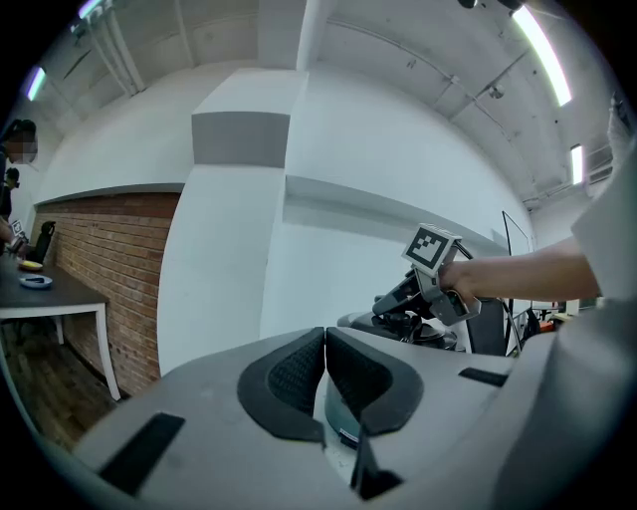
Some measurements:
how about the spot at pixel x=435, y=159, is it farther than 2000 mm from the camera No
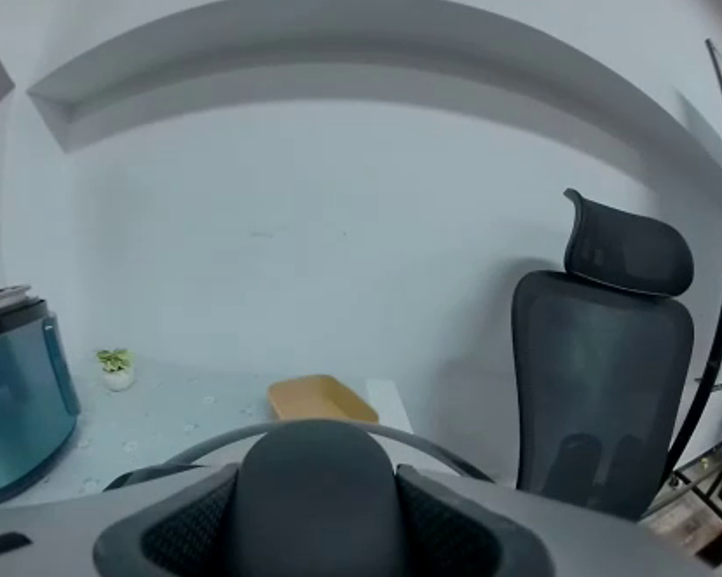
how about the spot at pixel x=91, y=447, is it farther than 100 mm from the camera Yes
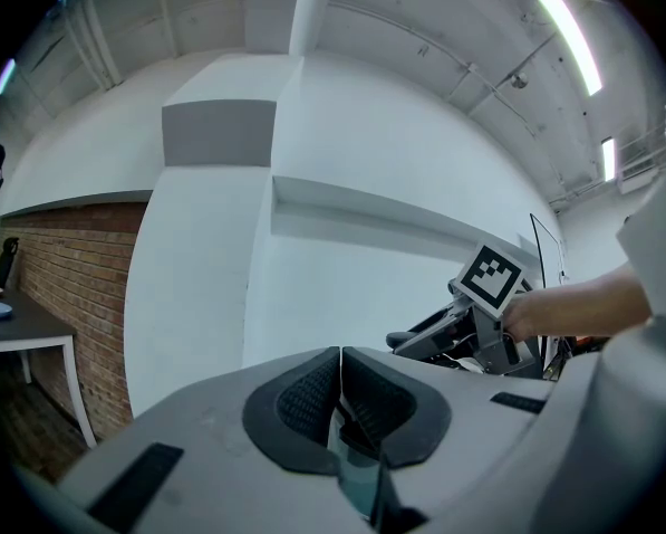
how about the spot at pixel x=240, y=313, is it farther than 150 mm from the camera Yes
